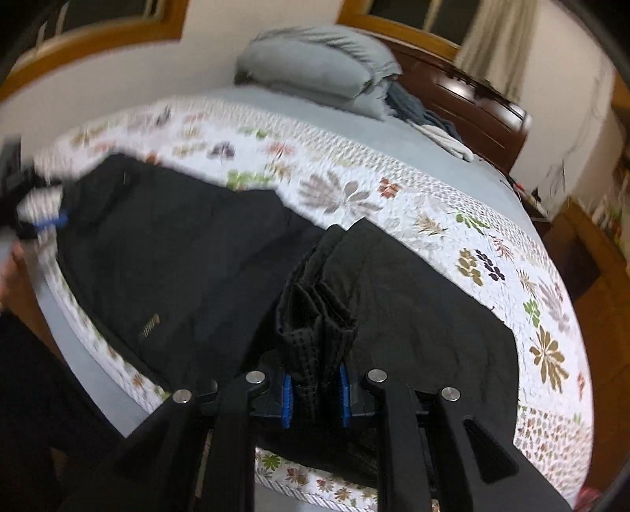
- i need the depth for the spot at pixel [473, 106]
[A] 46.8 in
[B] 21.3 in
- A
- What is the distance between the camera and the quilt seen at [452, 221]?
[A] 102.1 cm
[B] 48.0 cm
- B
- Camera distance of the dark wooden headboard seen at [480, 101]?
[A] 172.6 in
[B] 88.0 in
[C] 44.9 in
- C
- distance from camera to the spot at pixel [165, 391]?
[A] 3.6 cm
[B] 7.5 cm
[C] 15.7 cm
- C
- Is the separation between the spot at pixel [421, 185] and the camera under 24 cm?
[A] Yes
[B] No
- B
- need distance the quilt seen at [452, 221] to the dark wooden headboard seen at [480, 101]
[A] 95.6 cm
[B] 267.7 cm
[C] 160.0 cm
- C
